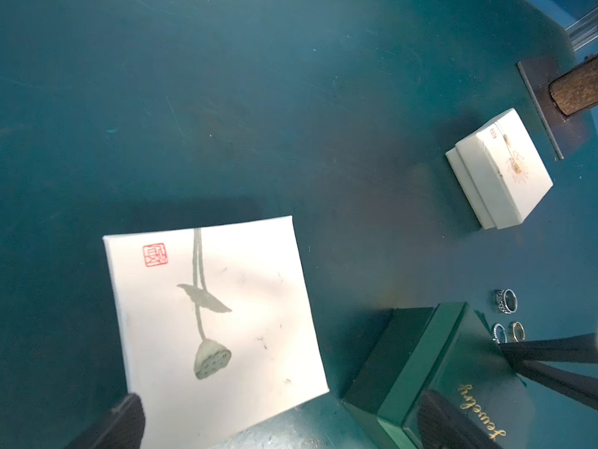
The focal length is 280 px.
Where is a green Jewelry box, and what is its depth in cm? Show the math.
Position in the image: (436, 350)
Endpoints: (347, 390), (521, 380)
Apparent span = √((521 − 347)² + (390 − 380)²) = 174 px
Actual span ≈ 10.5 cm
Depth = focal length × actual span / apparent span = 280 × 10.5 / 174 = 16.9 cm
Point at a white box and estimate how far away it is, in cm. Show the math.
Position in the image: (495, 159)
Endpoints: (479, 129), (525, 218)
Apparent span = √((525 − 479)² + (218 − 129)²) = 100 px
Actual span ≈ 8.5 cm
Depth = focal length × actual span / apparent span = 280 × 8.5 / 100 = 23.8 cm
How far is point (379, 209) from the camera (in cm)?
22.3
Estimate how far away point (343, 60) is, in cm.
23.9
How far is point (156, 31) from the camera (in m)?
0.173
